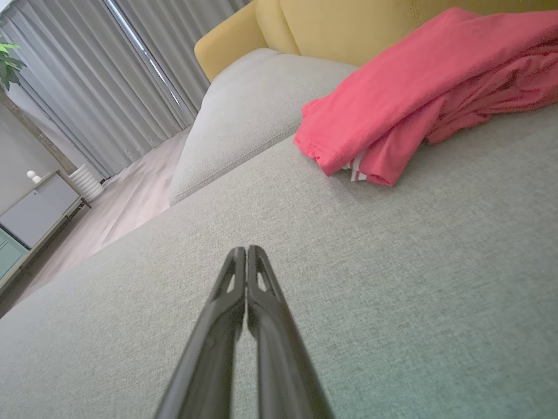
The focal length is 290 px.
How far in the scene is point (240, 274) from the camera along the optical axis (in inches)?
3.40

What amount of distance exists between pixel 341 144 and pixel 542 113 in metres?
0.145

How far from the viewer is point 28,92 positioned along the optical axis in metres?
3.149

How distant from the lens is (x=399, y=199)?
0.723ft

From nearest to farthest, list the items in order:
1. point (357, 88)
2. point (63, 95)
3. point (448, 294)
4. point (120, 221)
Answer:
point (448, 294), point (357, 88), point (120, 221), point (63, 95)

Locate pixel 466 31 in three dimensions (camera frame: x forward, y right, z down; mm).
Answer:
(257, 152, -145)

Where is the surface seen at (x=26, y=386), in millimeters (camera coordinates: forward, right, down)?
(246, -261, 182)

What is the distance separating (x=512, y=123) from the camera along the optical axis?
23.3cm

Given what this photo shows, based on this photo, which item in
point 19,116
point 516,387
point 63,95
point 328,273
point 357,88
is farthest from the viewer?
point 63,95

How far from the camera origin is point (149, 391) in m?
0.182

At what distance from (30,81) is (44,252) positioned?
7.280 ft

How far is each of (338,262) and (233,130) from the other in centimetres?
56.4

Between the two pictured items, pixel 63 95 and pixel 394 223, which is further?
pixel 63 95

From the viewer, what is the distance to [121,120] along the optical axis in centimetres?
348.5

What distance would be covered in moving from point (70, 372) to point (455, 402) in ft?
0.976

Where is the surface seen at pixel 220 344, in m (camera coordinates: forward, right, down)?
(0.064, -0.014, 0.032)

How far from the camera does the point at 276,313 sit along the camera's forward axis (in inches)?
2.84

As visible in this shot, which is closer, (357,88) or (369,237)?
(369,237)

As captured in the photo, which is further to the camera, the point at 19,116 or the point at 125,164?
the point at 125,164

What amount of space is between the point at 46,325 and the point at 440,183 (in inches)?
18.24

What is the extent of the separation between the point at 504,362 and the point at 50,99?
446.3 cm

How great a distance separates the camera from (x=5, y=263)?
5.713 ft

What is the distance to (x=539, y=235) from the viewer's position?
160 millimetres
